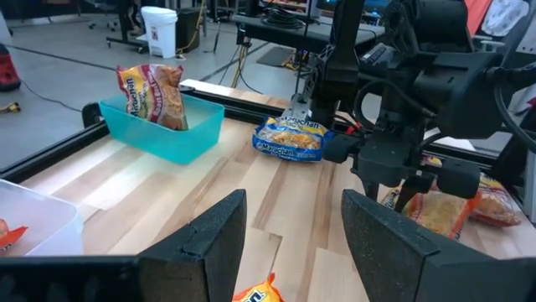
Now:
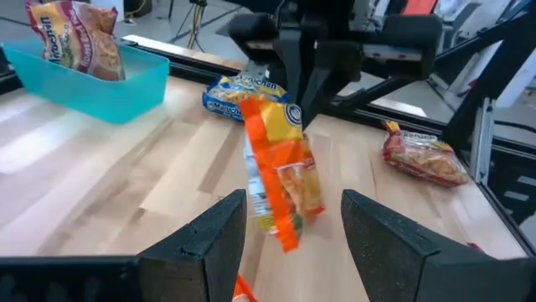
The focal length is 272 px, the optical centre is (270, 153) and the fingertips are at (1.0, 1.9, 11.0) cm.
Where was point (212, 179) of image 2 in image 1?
[263, 216]
